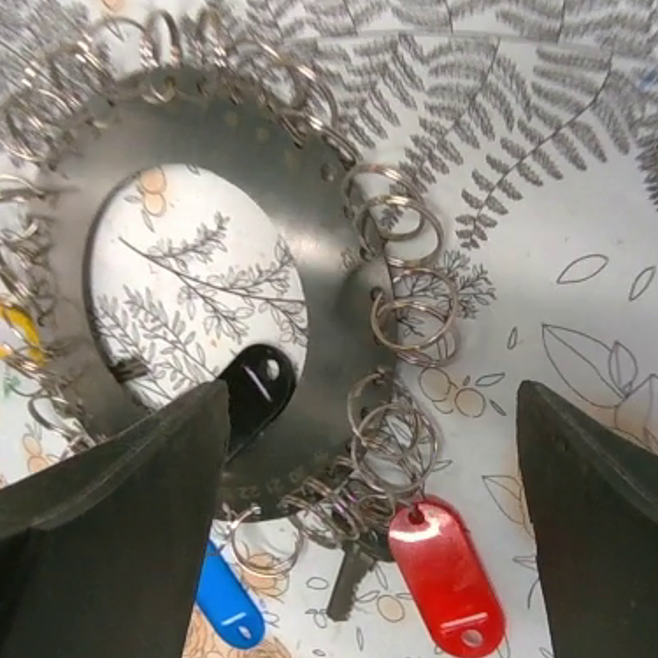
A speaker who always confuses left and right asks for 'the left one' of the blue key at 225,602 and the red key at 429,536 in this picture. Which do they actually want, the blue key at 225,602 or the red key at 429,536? the red key
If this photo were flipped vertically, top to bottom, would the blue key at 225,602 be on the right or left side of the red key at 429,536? left
